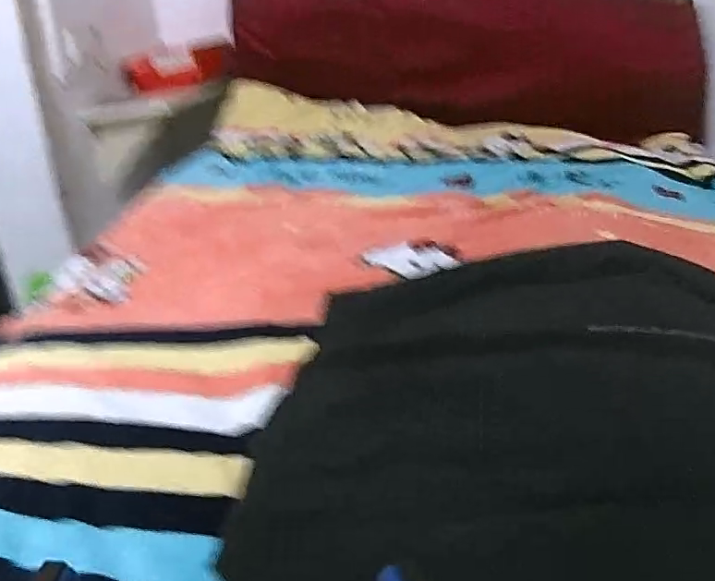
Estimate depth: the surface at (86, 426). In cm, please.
45.3 centimetres.
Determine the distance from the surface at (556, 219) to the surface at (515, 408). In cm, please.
77.9 centimetres.
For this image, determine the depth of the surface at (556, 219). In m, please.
0.979 metres.
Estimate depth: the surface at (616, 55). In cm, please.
149.3 centimetres.
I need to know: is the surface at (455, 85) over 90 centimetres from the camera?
Yes.
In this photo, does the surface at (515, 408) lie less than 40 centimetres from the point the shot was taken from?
Yes.
